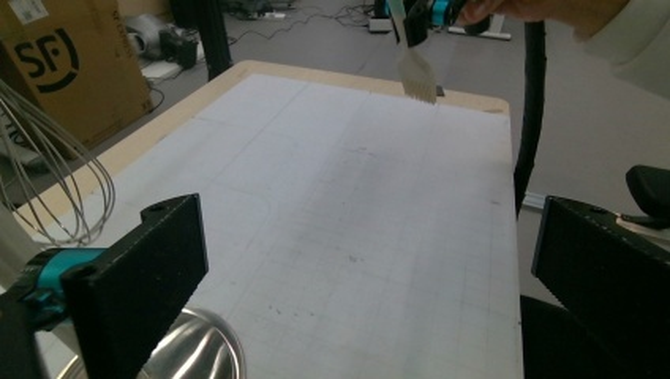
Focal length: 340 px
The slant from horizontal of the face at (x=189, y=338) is 7 deg.
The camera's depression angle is 42 deg.
